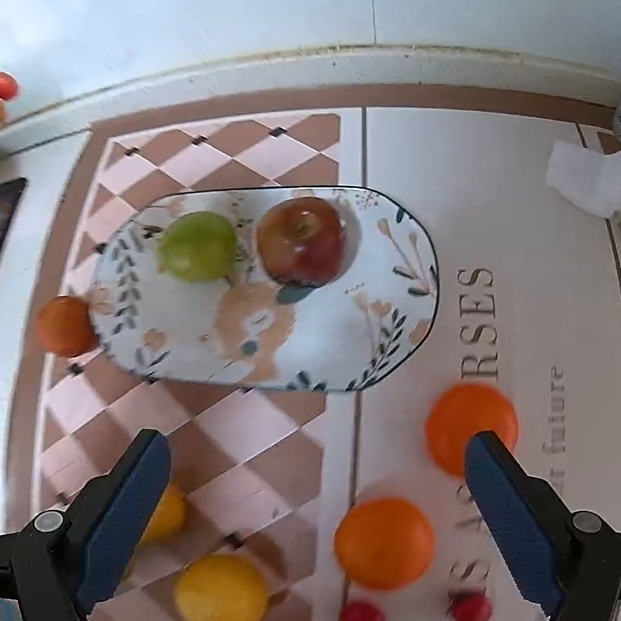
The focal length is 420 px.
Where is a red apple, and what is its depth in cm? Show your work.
Location: (302, 233)
Edge pixels: (300, 197), (300, 285)
Apparent size = 285 - 197 = 88 px
Physical size ~ 5.9 cm
Depth = focal length * physical size / apparent size = 420 * 5.9 / 88 = 28.2 cm
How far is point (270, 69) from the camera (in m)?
0.364
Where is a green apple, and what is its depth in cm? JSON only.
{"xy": [196, 251], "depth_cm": 28.4}
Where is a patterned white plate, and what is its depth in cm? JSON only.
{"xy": [245, 330], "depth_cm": 31.1}
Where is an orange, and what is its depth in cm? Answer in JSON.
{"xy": [384, 541], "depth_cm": 22.1}
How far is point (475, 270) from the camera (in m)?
0.307
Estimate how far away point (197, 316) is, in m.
0.321
